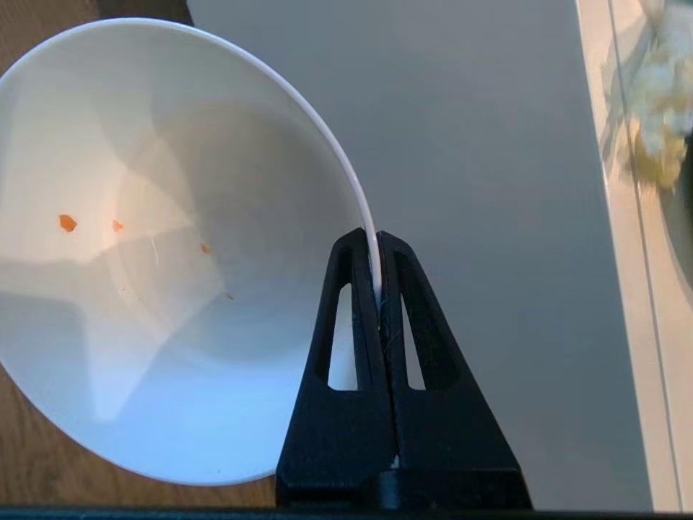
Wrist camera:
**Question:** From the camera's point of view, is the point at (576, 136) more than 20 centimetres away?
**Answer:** No.

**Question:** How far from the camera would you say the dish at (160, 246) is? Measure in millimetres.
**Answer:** 173 millimetres.

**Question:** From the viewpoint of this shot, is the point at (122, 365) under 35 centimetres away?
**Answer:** Yes.

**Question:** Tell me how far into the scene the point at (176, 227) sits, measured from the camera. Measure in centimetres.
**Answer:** 17.2 centimetres.

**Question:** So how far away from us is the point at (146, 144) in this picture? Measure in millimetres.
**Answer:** 153 millimetres.

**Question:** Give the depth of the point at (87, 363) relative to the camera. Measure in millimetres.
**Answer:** 156 millimetres.

